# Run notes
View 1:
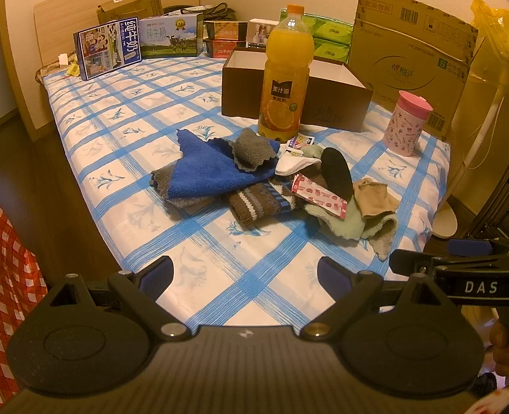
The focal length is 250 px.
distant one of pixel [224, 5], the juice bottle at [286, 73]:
Pixel [224, 5]
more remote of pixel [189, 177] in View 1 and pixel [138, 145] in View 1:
Pixel [138, 145] in View 1
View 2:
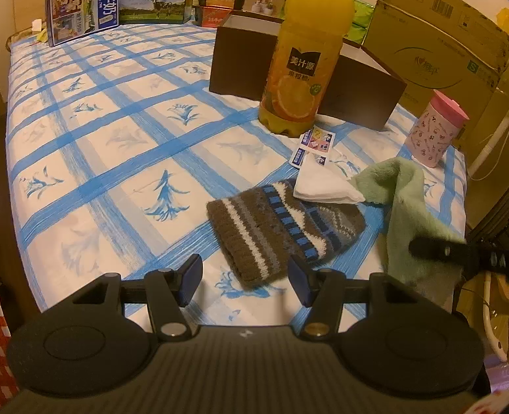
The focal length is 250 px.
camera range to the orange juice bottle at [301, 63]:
25.9 cm
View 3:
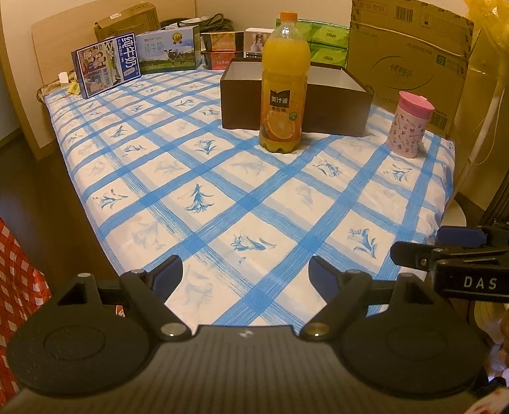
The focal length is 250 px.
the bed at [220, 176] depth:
42.1 cm
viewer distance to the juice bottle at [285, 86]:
38.7 cm
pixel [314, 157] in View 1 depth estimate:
36.3 cm
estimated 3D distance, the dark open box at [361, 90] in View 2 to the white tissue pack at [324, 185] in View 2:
25.3 cm
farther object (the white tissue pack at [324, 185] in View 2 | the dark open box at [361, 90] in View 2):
The dark open box
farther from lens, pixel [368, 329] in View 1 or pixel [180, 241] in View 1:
Pixel [180, 241] in View 1
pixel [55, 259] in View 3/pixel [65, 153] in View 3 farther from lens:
Pixel [55, 259] in View 3
